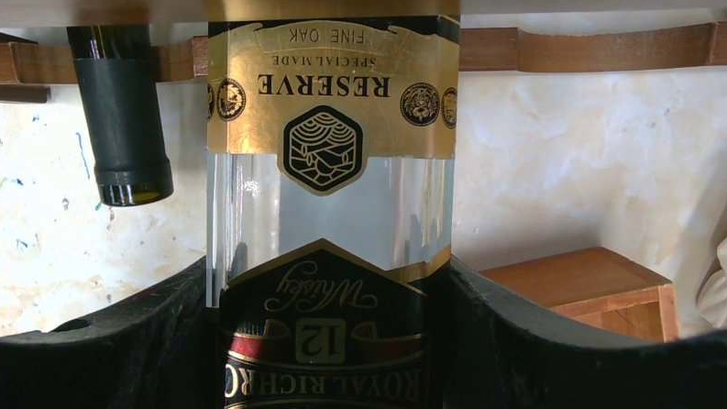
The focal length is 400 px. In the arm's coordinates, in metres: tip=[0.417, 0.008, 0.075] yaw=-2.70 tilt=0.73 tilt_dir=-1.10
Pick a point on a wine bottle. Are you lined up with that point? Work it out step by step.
Wine bottle: at (112, 49)
Where the gripper would land if it went straight down: (329, 246)
Gap right in the picture ≈ -0.084 m
Gap up in the picture ≈ 0.073 m
Picture right, in the arm's axes = (cos(yaw), sin(yaw)) = (cos(-2.70), sin(-2.70)) = (-0.904, -0.427)
Picture up, in the arm's axes = (-sin(yaw), cos(yaw)) = (0.427, -0.904)
Move = gap right × picture right + gap up × picture up = -0.084 × (-0.904, -0.427) + 0.073 × (0.427, -0.904) = (0.107, -0.030) m
Target = tip + move = (0.417, 0.008) + (0.107, -0.030) = (0.524, -0.022) m
Distance to move = √(0.107² + (-0.030)²) = 0.111 m
Lined up (within 0.02 m)? 0.111 ≥ 0.02, so no
